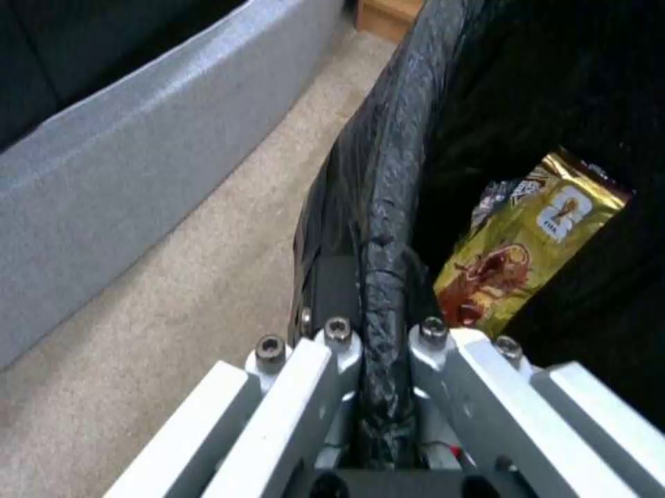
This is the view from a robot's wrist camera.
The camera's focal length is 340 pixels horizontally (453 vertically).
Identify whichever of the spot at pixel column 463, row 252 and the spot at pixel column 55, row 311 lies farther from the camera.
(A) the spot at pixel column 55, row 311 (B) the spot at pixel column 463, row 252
A
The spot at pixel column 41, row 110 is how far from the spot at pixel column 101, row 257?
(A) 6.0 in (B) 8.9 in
A
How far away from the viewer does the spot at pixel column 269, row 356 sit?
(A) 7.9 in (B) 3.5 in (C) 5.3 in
B
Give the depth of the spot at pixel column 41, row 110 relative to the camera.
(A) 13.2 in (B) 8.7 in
A
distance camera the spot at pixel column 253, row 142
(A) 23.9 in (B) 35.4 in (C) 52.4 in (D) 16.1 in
A
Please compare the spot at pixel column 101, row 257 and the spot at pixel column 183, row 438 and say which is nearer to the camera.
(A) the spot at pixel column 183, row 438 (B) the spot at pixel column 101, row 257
A
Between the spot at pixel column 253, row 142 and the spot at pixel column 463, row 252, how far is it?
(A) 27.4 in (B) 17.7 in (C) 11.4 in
B
